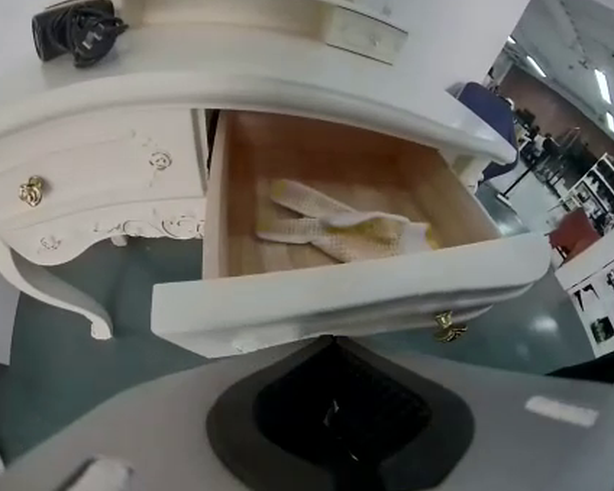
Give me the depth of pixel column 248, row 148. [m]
0.281m.

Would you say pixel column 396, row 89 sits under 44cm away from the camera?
Yep.

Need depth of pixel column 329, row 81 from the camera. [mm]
178mm.

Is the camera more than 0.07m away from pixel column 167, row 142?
Yep.

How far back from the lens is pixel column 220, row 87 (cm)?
14.2cm.

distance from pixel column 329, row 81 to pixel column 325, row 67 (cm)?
6.0cm.

